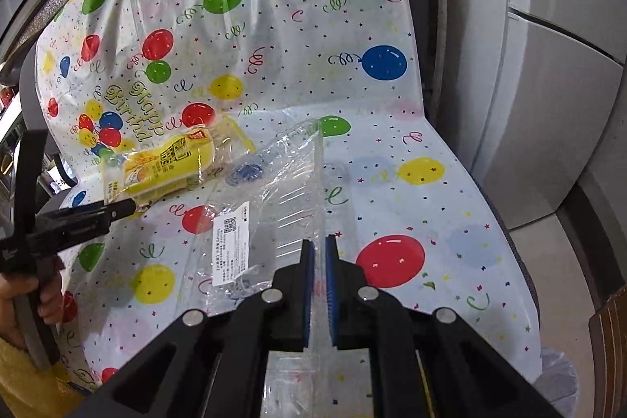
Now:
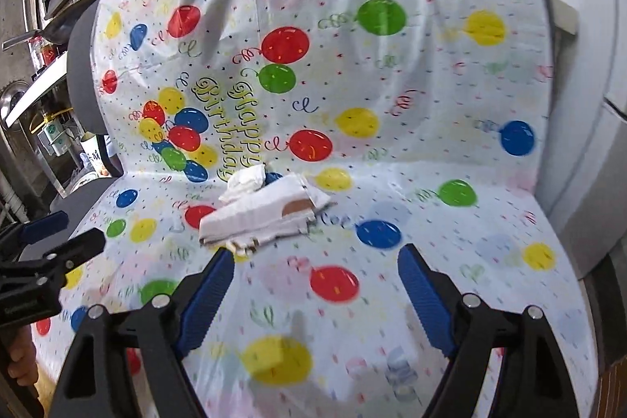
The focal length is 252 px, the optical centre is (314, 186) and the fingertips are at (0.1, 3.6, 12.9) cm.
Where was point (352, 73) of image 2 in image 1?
[209, 50]
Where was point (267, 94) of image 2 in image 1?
[155, 86]
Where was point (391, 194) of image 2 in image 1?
[262, 140]
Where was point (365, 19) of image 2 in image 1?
[210, 4]
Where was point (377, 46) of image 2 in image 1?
[223, 22]
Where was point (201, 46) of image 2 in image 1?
[104, 63]
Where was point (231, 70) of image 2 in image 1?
[127, 75]
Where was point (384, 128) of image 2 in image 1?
[249, 86]
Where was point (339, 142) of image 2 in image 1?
[218, 107]
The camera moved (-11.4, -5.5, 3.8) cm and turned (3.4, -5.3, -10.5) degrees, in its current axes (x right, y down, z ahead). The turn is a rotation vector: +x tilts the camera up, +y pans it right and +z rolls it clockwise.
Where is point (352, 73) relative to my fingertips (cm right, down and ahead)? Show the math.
Match in image 1: (209, 50)
Lens distortion: too large to triangulate
Estimated depth: about 24.3 cm
Right of the camera: about 3.9 cm
Down from the camera: about -11.9 cm
Offset = (right, down, depth) - fingertips = (3.9, -11.9, 24.3) - (0.1, 3.6, 12.9) = (3.8, -15.5, 11.4) cm
Between the fingers? no
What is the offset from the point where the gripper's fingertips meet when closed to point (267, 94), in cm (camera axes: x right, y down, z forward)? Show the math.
Match in image 1: (155, 86)
Lens distortion: too large to triangulate
Estimated depth: about 26.8 cm
Right of the camera: about -5.4 cm
Down from the camera: about -10.4 cm
Offset = (right, down, depth) - fingertips = (-5.4, -10.4, 26.8) - (0.1, 3.6, 12.9) = (-5.5, -14.0, 13.9) cm
Between the fingers? no
